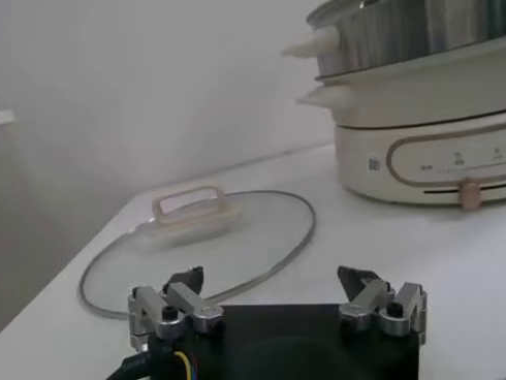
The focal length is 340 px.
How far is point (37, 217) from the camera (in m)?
0.80
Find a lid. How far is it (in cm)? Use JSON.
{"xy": [238, 233], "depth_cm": 41.5}
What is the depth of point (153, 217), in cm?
56.5
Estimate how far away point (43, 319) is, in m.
0.34
